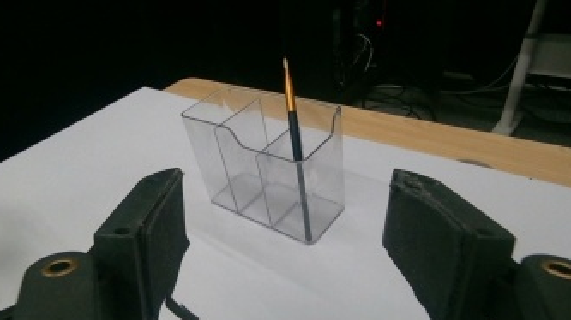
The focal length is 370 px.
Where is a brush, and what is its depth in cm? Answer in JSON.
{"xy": [294, 125], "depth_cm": 30.4}
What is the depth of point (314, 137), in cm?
31.6
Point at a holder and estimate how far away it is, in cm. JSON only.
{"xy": [266, 163], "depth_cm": 28.4}
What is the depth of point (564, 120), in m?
1.538
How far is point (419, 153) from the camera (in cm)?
38.7
